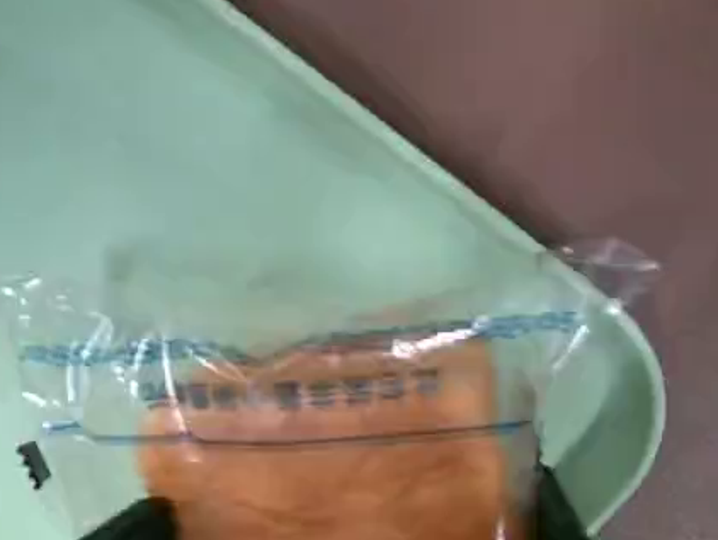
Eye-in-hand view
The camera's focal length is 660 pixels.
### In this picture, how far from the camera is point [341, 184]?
Around 15.3 cm.

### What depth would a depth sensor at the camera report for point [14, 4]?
Around 14.9 cm.

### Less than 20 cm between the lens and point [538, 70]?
Yes.

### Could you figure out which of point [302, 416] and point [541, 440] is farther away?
Point [541, 440].

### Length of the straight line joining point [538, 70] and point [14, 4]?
Around 12.0 cm.

